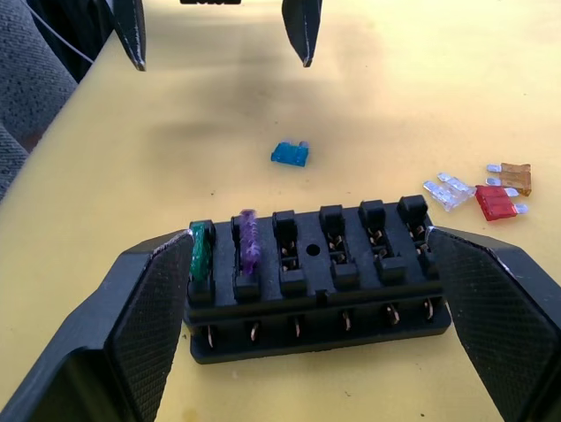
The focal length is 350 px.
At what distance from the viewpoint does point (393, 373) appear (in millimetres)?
131

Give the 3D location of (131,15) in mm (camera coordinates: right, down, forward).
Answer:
(-69, -90, 157)

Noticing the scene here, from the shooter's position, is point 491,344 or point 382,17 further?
point 382,17

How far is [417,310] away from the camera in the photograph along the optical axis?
136mm

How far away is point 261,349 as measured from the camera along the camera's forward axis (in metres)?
0.13

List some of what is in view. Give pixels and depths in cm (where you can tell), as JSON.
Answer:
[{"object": "purple fuse", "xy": [250, 240], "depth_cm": 13.0}, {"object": "green fuse", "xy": [199, 249]}]

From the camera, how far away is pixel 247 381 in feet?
0.43

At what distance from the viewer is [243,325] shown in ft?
0.43

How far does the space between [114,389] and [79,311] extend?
1.5 cm

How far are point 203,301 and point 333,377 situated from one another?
0.06m

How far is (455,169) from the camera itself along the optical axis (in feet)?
0.64

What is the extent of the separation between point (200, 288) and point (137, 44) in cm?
11.9

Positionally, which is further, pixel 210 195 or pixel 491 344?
pixel 210 195

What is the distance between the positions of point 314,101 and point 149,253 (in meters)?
0.19

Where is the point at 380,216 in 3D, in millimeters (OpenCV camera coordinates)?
(41, 2, 140)

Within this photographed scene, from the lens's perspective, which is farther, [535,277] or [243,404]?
[243,404]

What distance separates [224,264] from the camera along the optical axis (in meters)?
0.13

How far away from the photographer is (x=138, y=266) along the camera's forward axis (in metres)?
0.07
